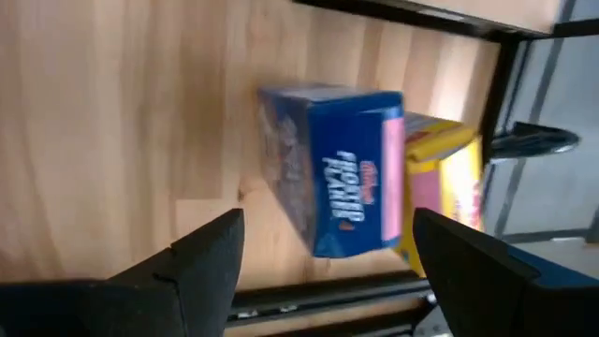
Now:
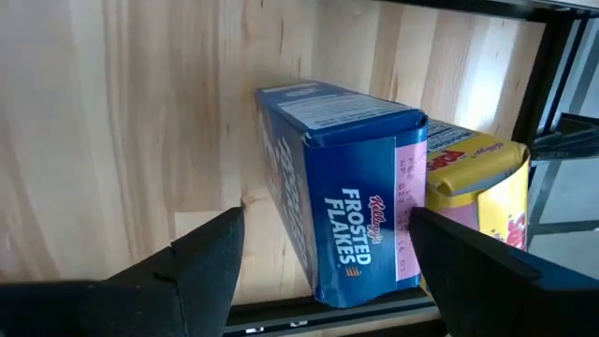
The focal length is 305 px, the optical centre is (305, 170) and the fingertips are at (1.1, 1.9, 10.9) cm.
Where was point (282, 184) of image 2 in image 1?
[281, 161]
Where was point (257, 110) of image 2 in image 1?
[259, 105]
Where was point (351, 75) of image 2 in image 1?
[340, 77]
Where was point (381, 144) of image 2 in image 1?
[370, 118]
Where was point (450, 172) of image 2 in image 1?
[418, 146]
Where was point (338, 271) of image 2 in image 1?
[332, 223]
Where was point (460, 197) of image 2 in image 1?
[425, 163]
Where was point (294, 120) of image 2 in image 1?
[297, 98]
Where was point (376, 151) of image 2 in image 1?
[366, 122]
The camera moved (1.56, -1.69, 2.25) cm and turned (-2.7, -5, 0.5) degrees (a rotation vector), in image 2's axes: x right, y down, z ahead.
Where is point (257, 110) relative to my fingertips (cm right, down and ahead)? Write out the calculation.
In image 1: (259, 105)
Lens distortion: small
With the camera's turn undone = (259, 105) rotated by (2.7, 5, -0.5) degrees = (285, 91)
Shift in x = 285 - 257 = 28 px
Pixels from centre = 285 - 305 = -20 px
Depth = (focal length * move right - pixels from centre * move ahead) / shift = (305 * 1.56 - (-20) * 2.25) / 28 = (475.8 - (-45)) / 28 = 520.8 / 28 = 18.6 cm
Right of the camera = (x - centre x) * depth / focal length = (257 - 305) * 18.6 / 305 = -2.9 cm
Down from the camera = (y - centre y) * depth / focal length = (110 - 170) * 18.6 / 305 = -3.7 cm
From the fingertips = (right, down, depth) - fingertips = (-2.9, -3.7, 18.6) - (1.1, 1.9, 10.9) = (-4.0, -5.6, 7.7) cm
Would the fingertips close on that exact spot? no
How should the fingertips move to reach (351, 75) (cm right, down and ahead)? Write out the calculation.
In image 1: (340, 77)
Lens distortion: small
With the camera's turn undone = (340, 77) rotated by (2.7, 5, -0.5) degrees = (367, 59)
Shift in x = 367 - 351 = 16 px
Pixels from centre = 367 - 305 = 62 px
Depth = (focal length * move right - pixels from centre * move ahead) / shift = (305 * 1.56 - 62 * 2.25) / 16 = (475.8 - 139.5) / 16 = 336.3 / 16 = 21.0 cm
Right of the camera = (x - centre x) * depth / focal length = (351 - 305) * 21.0 / 305 = 3.2 cm
Down from the camera = (y - centre y) * depth / focal length = (75 - 170) * 21.0 / 305 = -6.5 cm
From the fingertips = (right, down, depth) - fingertips = (3.2, -6.5, 21.0) - (1.1, 1.9, 10.9) = (2.1, -8.4, 10.1) cm
Would the fingertips close on that exact spot? no
